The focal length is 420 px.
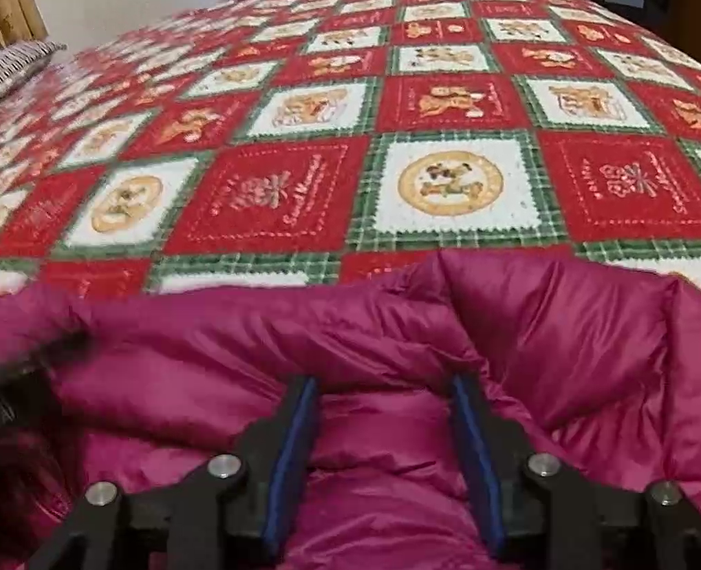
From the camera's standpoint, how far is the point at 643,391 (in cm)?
9.2

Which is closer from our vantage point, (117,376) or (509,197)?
(117,376)

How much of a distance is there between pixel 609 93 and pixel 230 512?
32.2 centimetres

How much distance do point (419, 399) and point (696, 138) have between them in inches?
9.90

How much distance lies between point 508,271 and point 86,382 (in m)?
0.14

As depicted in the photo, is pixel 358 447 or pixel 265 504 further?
pixel 358 447

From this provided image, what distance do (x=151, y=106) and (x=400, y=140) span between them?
0.25m

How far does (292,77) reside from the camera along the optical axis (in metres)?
0.32

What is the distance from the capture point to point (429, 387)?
113 mm

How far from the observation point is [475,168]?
0.20 metres

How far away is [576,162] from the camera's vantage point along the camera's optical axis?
18.8 cm

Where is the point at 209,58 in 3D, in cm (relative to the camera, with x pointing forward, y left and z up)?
(42.4, 16.8, 26.2)

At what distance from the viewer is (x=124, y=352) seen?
5.01 inches

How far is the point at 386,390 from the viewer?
114 mm

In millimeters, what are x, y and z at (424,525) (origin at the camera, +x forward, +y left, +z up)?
(79, -15, -51)

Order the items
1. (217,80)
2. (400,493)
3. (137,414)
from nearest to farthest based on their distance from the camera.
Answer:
(400,493), (137,414), (217,80)

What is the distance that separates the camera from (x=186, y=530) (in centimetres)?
5.9
